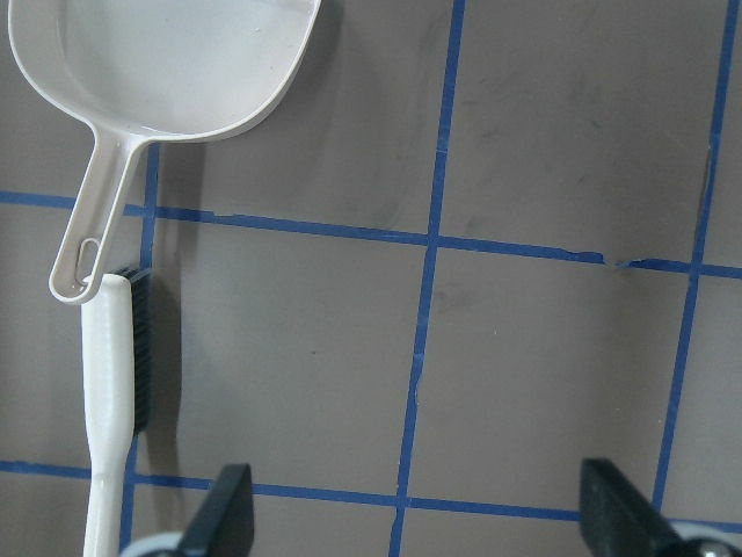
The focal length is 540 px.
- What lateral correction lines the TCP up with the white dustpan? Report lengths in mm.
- 201 millimetres left.
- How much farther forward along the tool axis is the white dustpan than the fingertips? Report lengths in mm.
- 307 millimetres.
